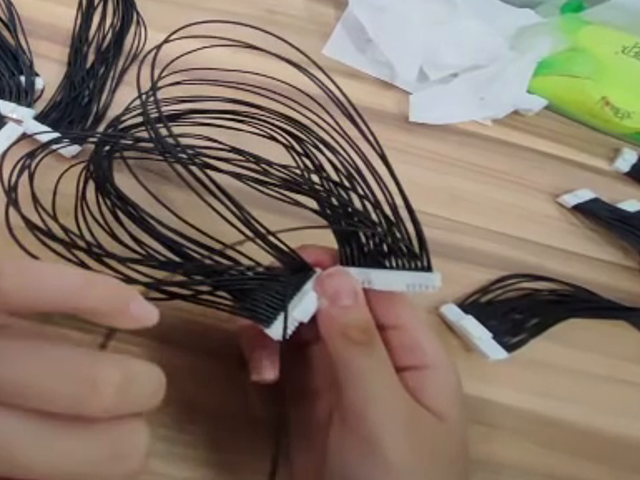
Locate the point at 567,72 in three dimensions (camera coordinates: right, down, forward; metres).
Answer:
(0.167, -0.153, 0.401)

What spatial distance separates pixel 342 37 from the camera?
36.1cm

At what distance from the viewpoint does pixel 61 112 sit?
22.3 cm

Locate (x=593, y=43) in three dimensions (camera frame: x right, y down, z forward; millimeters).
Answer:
(192, -185, 413)

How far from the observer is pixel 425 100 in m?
0.35

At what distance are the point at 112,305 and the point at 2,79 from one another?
0.563ft

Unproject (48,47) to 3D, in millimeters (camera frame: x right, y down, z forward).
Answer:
(-138, -128, 233)

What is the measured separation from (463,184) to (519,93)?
0.10m

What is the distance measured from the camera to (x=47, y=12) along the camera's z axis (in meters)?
0.24

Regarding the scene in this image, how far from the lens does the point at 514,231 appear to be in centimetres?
36.7

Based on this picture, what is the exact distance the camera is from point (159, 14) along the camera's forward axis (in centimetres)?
28.6

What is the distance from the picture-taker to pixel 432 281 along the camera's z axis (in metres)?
0.21

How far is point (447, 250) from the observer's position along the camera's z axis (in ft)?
1.10

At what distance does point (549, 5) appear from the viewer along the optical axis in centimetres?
40.7

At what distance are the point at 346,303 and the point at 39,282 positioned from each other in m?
0.11
